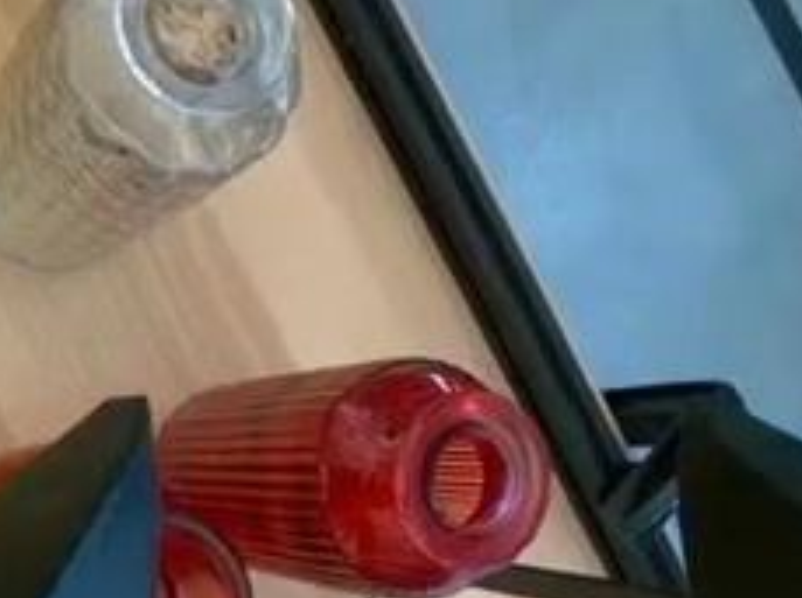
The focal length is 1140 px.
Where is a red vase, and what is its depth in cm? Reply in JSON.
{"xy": [365, 466], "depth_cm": 22.3}
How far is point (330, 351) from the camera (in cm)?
40.2
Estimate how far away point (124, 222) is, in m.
0.264
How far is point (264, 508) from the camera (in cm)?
25.6
